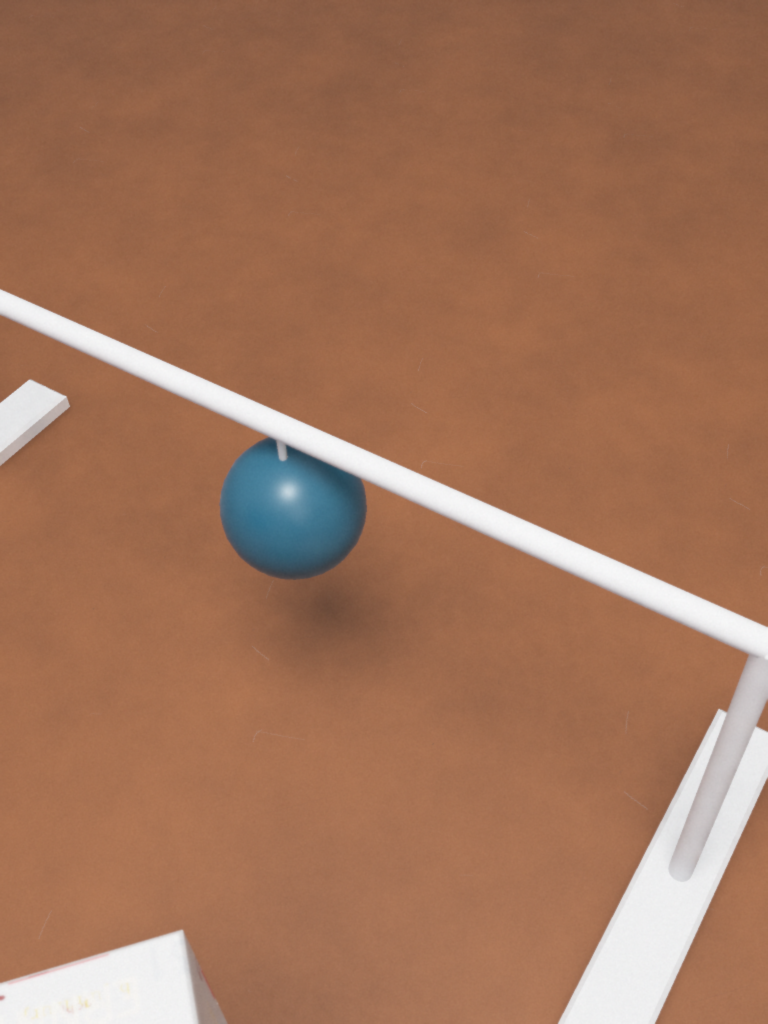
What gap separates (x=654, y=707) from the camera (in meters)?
0.503

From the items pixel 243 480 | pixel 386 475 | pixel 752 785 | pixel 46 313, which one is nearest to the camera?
pixel 386 475

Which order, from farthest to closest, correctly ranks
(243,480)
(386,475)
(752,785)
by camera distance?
(752,785) → (243,480) → (386,475)

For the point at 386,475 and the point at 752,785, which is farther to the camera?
the point at 752,785

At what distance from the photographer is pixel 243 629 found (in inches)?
21.28

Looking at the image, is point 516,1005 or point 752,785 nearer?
point 516,1005

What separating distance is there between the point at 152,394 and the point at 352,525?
290 millimetres

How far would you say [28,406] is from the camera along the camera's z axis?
63.6 cm

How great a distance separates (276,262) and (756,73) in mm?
442

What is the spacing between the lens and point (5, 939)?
44.4cm

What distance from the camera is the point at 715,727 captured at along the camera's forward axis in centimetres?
48.1

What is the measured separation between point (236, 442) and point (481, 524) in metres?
0.302

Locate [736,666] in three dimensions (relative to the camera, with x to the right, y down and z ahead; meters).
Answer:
(0.167, 0.073, 0.516)

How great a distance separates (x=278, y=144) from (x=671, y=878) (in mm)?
621

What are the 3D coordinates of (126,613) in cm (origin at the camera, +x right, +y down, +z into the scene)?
(-13.0, 5.1, 55.0)

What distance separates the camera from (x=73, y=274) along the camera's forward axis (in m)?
0.740

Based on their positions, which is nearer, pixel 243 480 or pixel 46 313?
pixel 243 480

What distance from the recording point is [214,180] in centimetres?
81.0

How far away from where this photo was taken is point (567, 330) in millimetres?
681

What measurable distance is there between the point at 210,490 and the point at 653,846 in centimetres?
29.9

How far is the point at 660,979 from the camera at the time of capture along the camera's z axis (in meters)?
0.412

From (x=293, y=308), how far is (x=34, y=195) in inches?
9.66

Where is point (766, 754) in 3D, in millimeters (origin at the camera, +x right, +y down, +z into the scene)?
(165, 105, 472)
